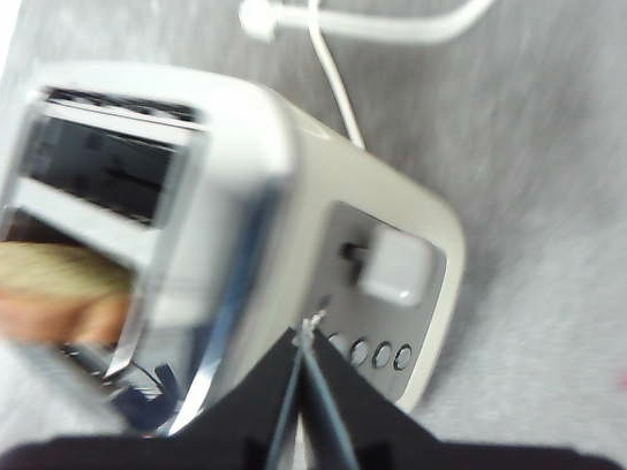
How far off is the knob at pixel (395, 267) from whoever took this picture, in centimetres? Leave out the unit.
19.4

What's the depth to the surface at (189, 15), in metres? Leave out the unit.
0.566

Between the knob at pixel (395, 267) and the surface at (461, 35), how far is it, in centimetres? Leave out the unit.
22.8

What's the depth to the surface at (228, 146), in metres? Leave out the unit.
0.192

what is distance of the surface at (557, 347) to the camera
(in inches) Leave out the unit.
11.0

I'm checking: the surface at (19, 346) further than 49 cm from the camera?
No

